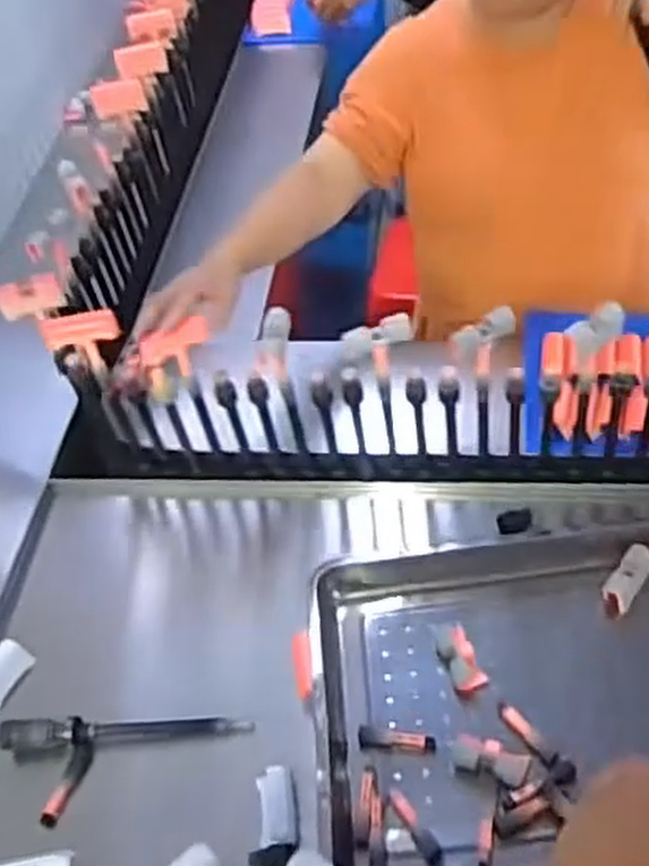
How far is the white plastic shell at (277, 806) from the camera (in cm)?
91.3
